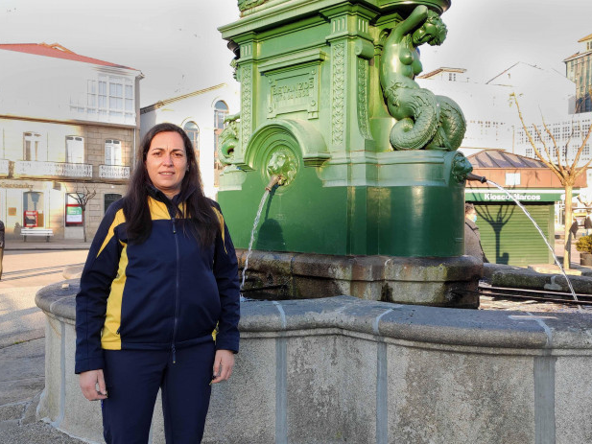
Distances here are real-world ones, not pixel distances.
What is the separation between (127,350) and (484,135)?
148 ft

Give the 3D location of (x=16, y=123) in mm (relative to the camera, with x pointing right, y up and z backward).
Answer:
(-16817, 5952, -34678)

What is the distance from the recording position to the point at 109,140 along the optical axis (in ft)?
123

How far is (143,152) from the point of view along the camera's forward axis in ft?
7.84

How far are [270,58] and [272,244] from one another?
1.73 metres

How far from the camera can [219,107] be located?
131 ft

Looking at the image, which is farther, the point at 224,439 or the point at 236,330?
the point at 224,439

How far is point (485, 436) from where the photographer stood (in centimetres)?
281

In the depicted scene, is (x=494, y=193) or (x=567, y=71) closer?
(x=494, y=193)

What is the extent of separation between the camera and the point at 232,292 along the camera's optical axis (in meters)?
2.47

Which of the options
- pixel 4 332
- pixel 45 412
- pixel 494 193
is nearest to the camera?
pixel 45 412

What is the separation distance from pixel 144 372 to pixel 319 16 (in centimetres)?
370

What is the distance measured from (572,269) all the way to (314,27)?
12.7 m

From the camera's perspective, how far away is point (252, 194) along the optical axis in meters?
5.46

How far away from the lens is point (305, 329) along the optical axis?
10.5 ft

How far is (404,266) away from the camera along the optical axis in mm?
4468

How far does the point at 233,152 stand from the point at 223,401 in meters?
3.31

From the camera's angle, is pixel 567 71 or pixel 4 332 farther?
pixel 567 71

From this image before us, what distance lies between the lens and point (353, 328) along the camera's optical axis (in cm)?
314

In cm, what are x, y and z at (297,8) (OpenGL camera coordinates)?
(2, 186, -498)

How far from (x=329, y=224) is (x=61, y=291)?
6.92 feet

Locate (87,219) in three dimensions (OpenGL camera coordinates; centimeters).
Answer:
(-1303, 18, -3600)

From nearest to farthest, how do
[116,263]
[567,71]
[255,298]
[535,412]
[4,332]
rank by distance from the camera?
[116,263] < [535,412] < [255,298] < [4,332] < [567,71]
